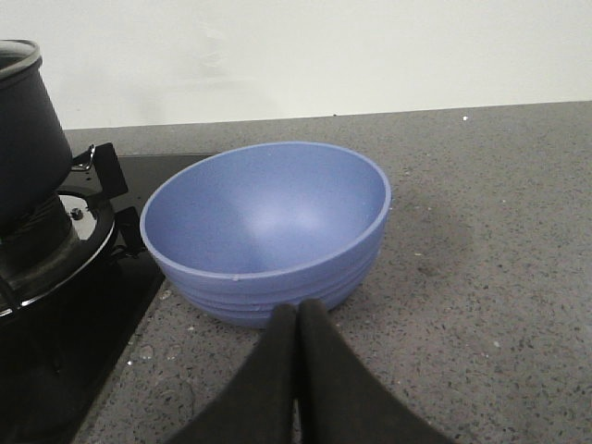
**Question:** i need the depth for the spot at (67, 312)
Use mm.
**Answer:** 308 mm

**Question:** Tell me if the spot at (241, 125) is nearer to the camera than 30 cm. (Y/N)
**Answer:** N

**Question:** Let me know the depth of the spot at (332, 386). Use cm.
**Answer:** 7.5 cm

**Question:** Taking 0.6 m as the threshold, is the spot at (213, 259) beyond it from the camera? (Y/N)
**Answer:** N

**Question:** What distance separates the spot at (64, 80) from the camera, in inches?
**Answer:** 22.4 in

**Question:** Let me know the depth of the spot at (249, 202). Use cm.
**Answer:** 34.4 cm

